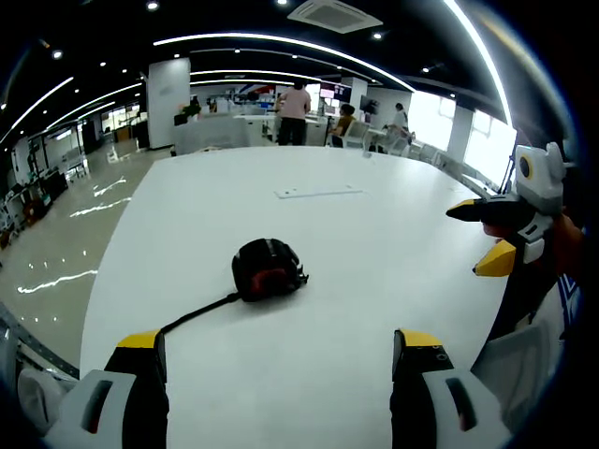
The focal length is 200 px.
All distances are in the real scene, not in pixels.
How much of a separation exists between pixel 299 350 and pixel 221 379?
0.10 meters

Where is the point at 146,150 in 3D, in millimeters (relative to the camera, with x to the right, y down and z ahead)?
(-3928, -2438, 4099)

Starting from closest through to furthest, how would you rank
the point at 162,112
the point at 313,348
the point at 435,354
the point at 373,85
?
the point at 435,354, the point at 313,348, the point at 162,112, the point at 373,85

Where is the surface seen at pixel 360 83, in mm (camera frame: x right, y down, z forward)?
(2573, -5389, 5024)

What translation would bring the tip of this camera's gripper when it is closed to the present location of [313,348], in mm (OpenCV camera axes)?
(29, 81, 104)

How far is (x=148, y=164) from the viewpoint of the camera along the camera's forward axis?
314.5 cm

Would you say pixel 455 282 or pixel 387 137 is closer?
pixel 455 282

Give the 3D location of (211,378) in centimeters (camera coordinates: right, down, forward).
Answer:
(-8.8, 16.2, 17.4)

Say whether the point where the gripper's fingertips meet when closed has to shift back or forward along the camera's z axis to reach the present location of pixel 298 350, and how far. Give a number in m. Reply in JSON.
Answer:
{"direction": "forward", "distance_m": 0.100}

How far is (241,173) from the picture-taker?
0.64 meters

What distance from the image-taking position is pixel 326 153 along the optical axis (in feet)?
3.23

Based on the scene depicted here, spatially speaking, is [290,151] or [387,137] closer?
[290,151]

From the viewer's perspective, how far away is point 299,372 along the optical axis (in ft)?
0.63

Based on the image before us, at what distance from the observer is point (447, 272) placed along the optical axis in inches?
13.40

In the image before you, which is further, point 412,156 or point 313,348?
point 412,156

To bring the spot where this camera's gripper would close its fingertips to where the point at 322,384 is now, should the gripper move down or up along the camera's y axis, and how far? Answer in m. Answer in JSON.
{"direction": "down", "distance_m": 0.112}

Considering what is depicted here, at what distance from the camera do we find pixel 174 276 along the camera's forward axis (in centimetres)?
28.3

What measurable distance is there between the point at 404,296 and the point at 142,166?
4457 millimetres

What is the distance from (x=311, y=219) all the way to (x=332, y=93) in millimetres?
4006

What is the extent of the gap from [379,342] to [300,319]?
118 millimetres

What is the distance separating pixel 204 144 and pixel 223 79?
6.19 metres

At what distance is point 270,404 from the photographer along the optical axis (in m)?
0.16

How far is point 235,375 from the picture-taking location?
0.18 m

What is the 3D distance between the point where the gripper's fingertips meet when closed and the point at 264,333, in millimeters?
136

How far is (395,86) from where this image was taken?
4.55m

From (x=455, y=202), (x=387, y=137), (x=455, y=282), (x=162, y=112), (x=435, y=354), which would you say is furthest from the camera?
(x=162, y=112)

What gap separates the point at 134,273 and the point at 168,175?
0.48m
